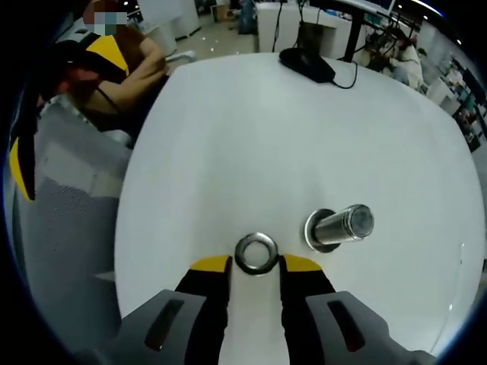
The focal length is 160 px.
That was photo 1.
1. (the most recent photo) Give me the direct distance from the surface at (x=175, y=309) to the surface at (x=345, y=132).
about 22.3 centimetres
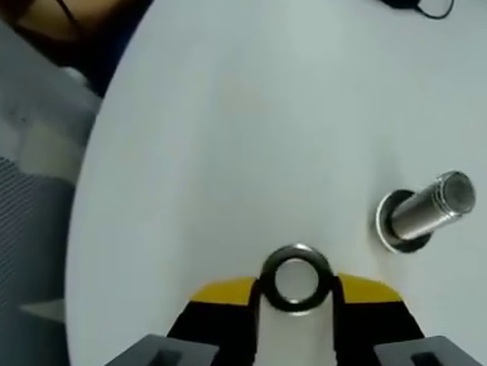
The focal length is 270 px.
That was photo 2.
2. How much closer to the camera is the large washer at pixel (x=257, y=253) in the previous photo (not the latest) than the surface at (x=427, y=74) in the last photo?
4.2 centimetres
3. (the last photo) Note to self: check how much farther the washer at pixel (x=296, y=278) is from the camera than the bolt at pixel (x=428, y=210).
about 5.0 centimetres
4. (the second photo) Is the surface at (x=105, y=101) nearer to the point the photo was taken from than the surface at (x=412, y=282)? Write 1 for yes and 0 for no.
0
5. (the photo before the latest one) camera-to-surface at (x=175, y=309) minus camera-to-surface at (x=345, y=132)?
about -11.6 centimetres
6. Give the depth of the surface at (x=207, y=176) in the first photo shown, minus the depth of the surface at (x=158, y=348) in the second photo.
9.7 centimetres
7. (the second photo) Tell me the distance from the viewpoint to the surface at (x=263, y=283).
about 13.1 centimetres
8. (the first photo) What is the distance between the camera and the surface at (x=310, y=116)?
about 17.6 centimetres
